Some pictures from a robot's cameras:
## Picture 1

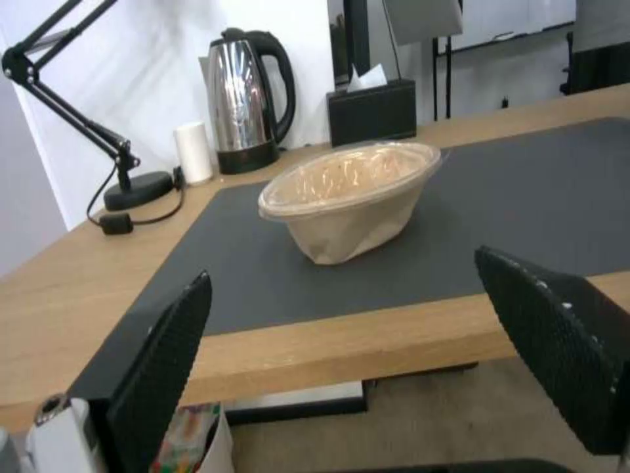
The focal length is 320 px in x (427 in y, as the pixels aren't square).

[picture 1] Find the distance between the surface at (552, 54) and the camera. Approximately 259.8 centimeters.
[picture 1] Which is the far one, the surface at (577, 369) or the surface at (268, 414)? I think the surface at (268, 414).
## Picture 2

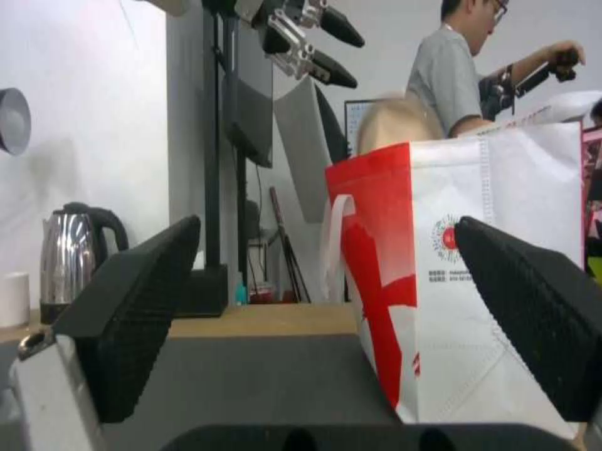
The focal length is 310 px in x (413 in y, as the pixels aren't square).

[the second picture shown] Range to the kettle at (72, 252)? Somewhere near 76.7 centimeters.
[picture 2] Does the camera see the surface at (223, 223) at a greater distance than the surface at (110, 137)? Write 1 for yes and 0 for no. 1
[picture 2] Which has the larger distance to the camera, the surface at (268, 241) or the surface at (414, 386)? It's the surface at (268, 241).
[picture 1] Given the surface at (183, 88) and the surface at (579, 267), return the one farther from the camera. I think the surface at (183, 88).
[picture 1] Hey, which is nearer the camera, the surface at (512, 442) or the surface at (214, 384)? I'd say the surface at (214, 384).
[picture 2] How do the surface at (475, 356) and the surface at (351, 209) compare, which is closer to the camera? Pretty sure it's the surface at (475, 356).
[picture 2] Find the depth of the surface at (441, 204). It's roughly 37.0 centimeters from the lens.
